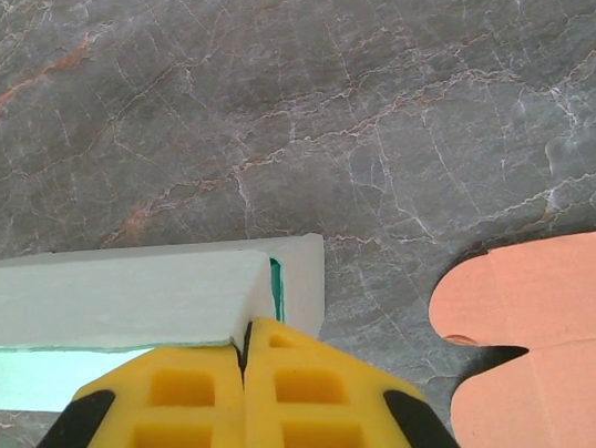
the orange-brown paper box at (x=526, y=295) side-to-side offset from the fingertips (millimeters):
right: 111
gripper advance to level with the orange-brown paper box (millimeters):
65
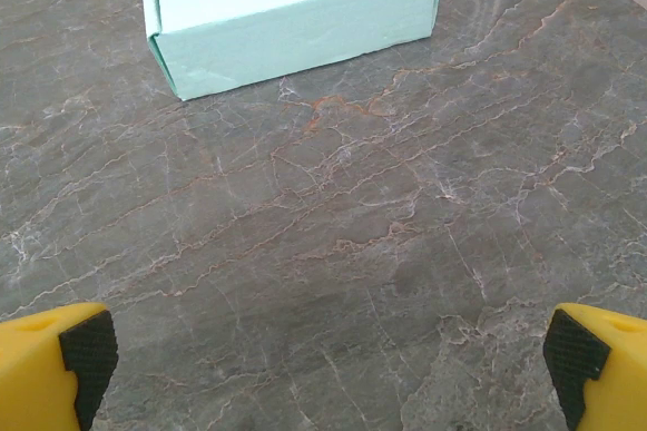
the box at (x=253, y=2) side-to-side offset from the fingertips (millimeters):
left: 38
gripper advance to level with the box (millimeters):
164
